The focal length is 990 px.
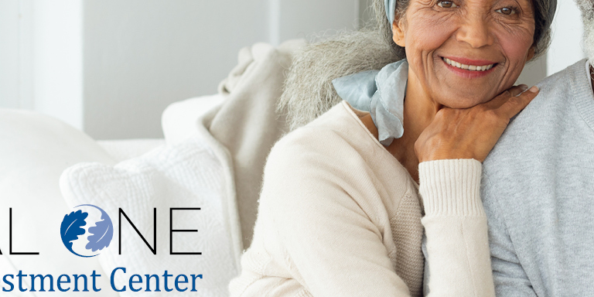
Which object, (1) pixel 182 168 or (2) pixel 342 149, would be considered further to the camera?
(1) pixel 182 168

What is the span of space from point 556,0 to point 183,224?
30.3 inches

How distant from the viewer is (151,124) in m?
2.68

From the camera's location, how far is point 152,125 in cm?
269

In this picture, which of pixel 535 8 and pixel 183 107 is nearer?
pixel 535 8

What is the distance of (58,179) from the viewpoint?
179cm

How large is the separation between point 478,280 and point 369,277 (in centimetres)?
13

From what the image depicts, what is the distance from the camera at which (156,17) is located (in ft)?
8.79

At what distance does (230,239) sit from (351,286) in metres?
0.65

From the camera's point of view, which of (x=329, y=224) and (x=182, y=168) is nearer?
(x=329, y=224)

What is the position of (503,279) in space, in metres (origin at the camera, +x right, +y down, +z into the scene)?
(0.25, 0.16, 1.21)

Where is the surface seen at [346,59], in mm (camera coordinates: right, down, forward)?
(76, -134, 1506)

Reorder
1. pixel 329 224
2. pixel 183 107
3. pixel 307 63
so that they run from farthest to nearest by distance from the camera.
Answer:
pixel 183 107, pixel 307 63, pixel 329 224

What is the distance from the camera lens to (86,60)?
8.10ft

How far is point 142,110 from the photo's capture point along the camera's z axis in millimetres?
2648

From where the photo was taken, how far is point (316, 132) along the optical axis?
4.18 ft

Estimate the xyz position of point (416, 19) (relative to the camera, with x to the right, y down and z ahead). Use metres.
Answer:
(0.16, -0.17, 1.29)

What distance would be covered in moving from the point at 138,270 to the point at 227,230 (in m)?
0.19

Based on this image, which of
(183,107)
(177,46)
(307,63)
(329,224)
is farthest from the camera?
(177,46)

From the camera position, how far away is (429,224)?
3.84 ft

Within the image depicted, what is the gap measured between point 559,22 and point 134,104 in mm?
1153

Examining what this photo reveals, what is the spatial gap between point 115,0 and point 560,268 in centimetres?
164

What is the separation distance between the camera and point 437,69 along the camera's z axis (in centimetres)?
128
